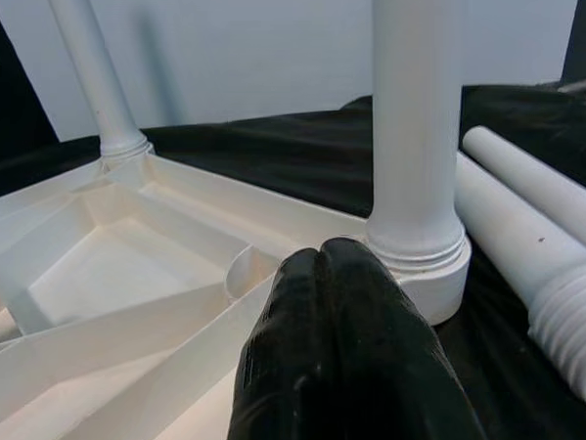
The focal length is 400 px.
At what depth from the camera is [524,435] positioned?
0.15m

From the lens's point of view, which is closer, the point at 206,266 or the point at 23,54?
the point at 206,266

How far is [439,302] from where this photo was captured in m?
0.20

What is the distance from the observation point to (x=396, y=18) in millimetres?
150

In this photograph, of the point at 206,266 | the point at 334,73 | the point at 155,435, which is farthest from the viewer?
the point at 334,73

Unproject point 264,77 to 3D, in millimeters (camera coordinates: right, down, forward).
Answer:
(-39, -194, 539)

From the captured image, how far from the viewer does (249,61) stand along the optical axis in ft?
1.74

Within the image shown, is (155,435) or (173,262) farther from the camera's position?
(173,262)

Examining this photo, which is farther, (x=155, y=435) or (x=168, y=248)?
(x=168, y=248)

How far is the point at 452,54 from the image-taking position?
0.15 meters

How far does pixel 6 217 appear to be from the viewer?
0.32 metres

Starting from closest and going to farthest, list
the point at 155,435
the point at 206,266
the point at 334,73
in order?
the point at 155,435, the point at 206,266, the point at 334,73

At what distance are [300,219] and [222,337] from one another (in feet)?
0.38

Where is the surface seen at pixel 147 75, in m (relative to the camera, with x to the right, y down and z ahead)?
(-0.201, -0.199, 0.542)

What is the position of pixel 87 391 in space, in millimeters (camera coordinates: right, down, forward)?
(-105, 88, 203)

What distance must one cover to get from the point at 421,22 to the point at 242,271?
0.476 ft

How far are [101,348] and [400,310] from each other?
0.19m

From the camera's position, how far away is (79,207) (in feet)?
1.11

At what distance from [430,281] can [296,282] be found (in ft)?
0.44

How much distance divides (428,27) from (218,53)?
434 millimetres

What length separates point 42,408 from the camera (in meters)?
0.20

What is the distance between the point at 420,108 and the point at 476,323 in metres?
0.11

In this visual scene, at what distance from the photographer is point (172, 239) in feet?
1.06
